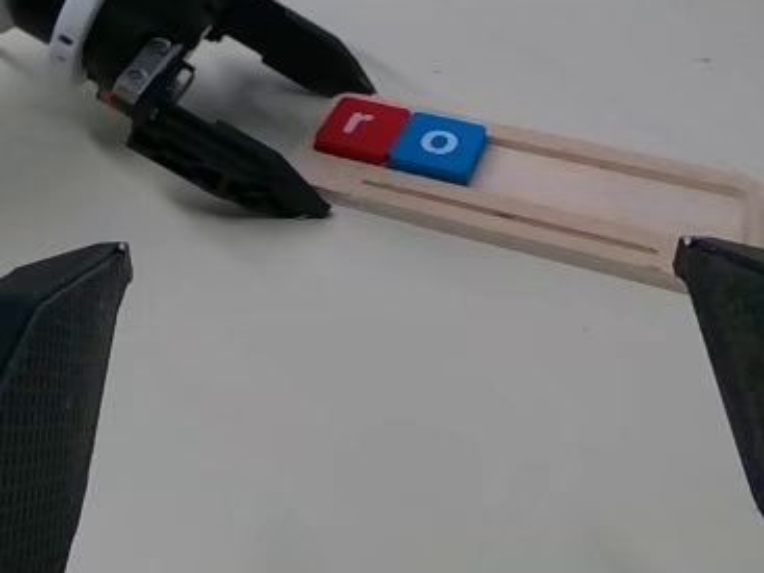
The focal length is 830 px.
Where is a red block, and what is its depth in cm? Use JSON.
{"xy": [363, 130], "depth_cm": 33.0}
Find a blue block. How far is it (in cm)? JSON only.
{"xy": [438, 148], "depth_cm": 31.9}
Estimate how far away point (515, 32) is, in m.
0.40
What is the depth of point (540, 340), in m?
0.26
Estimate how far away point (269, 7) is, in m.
0.34
